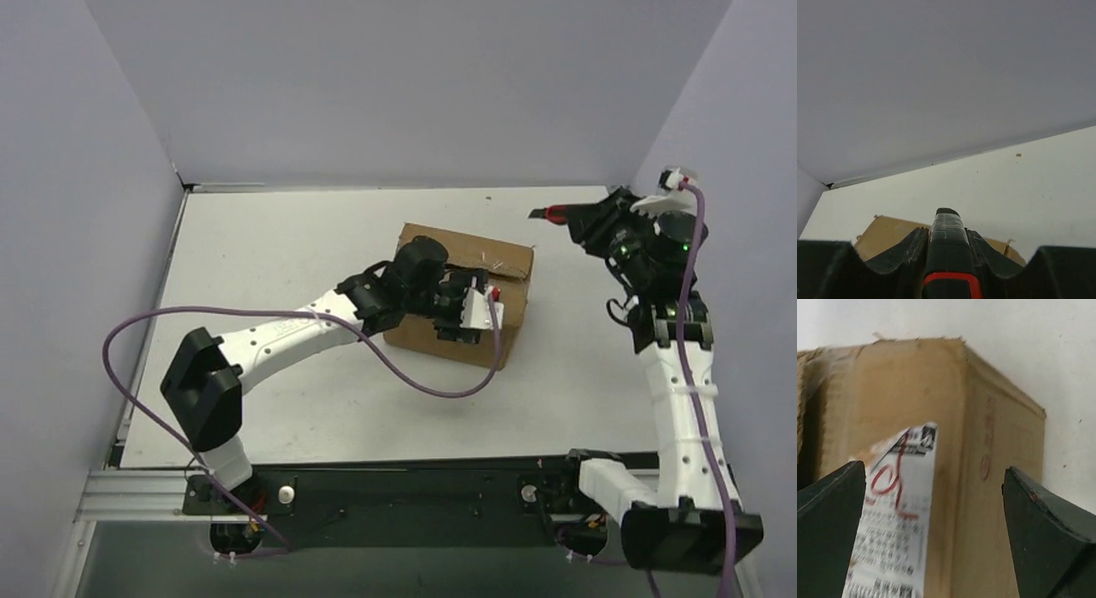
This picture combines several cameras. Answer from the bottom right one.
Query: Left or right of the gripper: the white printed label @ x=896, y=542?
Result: left
